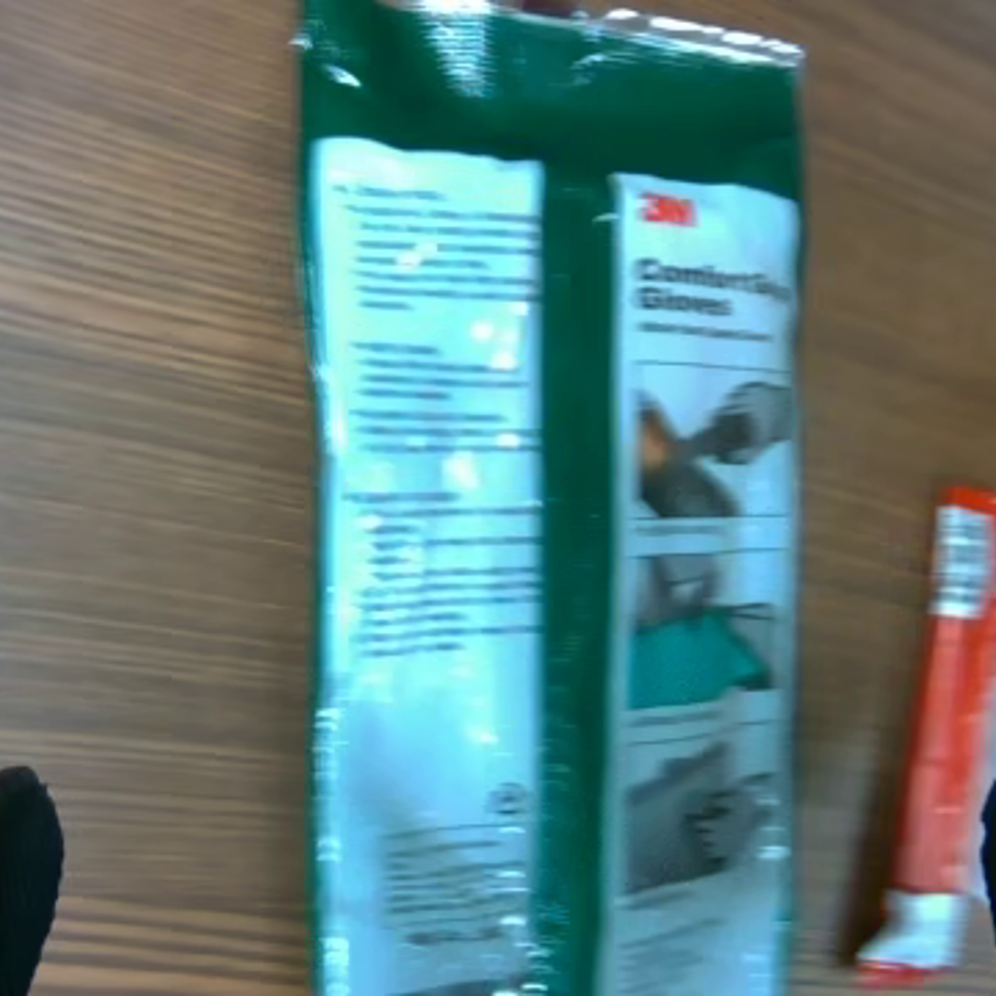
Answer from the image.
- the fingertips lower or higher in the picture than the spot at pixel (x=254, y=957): higher
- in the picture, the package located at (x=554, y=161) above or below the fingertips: above
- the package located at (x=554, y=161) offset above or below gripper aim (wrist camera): up by 2.0 in
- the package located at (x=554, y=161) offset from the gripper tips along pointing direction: 6.4 in
